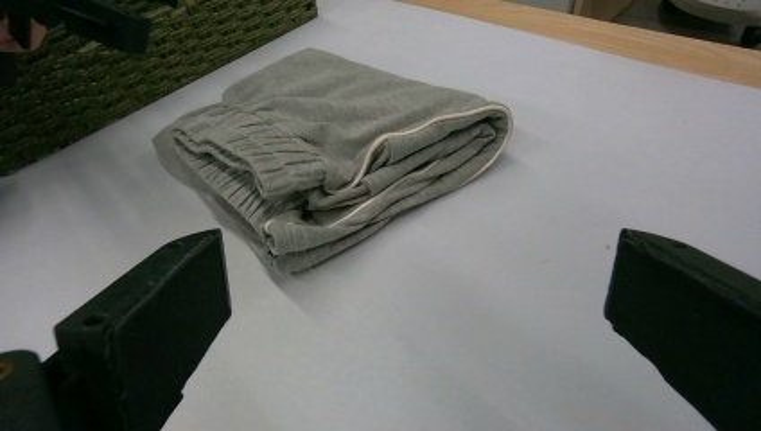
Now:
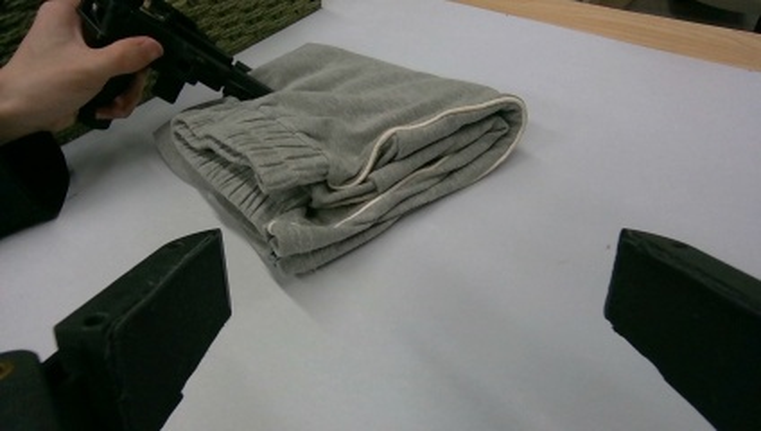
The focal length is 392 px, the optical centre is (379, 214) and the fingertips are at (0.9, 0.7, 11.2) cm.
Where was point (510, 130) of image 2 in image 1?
[497, 136]
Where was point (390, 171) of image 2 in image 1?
[382, 175]
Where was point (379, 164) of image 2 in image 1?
[372, 168]
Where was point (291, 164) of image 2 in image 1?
[290, 170]
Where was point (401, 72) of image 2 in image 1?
[393, 80]
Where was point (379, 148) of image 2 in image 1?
[372, 153]
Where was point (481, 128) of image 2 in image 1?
[469, 134]
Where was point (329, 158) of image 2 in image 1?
[326, 164]
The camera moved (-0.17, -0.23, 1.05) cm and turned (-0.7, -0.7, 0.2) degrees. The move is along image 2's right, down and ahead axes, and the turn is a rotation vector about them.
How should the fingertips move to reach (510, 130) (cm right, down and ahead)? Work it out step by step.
Match in image 1: (497, 136)
Lens distortion: small
With the camera's turn undone = (497, 136) rotated by (0.7, 0.7, -0.2) degrees = (502, 130)
Parallax in x = 502 − 510 = -8 px, too small to triangulate
Depth by eye ≈ 25.0 cm
Right of the camera = (x − centre x) × depth ÷ focal length = (510 − 379) × 25.0 ÷ 392 = 8.4 cm
Down from the camera = (y − centre y) × depth ÷ focal length = (130 − 214) × 25.0 ÷ 392 = -5.4 cm
From the fingertips = (right, down, depth) − fingertips = (8.4, -5.4, 25.0) − (0.9, 0.7, 11.2) = (7.5, -6.1, 13.8) cm
Would the fingertips close on that exact spot? no
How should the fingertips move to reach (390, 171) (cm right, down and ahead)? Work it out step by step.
Match in image 1: (382, 175)
Lens distortion: small
With the camera's turn undone = (382, 175) rotated by (0.7, 0.7, -0.2) degrees = (387, 170)
Parallax in x = 387 − 390 = -3 px, too small to triangulate
Depth by eye ≈ 23.1 cm
Right of the camera = (x − centre x) × depth ÷ focal length = (390 − 379) × 23.1 ÷ 392 = 0.6 cm
Down from the camera = (y − centre y) × depth ÷ focal length = (171 − 214) × 23.1 ÷ 392 = -2.5 cm
From the fingertips = (right, down, depth) − fingertips = (0.6, -2.5, 23.1) − (0.9, 0.7, 11.2) = (-0.3, -3.2, 11.9) cm
Would the fingertips close on that exact spot? no
